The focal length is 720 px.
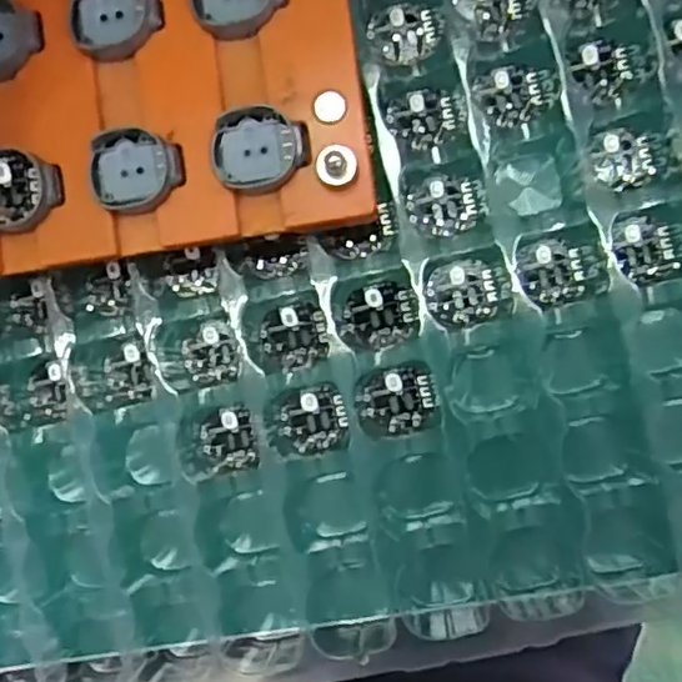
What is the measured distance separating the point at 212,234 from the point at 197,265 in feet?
0.132

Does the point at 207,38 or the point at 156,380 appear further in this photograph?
the point at 156,380

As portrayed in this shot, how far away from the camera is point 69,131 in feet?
0.761

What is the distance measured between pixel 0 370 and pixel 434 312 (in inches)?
6.44

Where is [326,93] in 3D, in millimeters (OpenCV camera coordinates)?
(-4, -77, 223)

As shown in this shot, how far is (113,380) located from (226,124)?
0.106 m

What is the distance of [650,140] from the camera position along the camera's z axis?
0.247 m

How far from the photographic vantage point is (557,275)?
25.2cm

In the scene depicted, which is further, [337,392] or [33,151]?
[337,392]

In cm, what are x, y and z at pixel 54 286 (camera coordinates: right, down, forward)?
(-10.7, -2.0, 26.9)

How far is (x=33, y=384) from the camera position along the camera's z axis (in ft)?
0.893

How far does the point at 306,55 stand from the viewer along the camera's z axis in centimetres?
22.4

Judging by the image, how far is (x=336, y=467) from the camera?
0.249 metres

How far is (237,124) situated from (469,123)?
3.35 inches

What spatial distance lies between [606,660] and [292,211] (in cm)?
32.2

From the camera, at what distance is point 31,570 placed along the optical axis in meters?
0.269

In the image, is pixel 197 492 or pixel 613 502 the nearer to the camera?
pixel 613 502

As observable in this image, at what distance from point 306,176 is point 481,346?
86 millimetres

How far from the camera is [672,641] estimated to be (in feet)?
3.107

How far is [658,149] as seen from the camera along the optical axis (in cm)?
24.6

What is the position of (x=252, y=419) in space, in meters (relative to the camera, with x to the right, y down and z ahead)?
(-0.032, 0.028, 0.261)
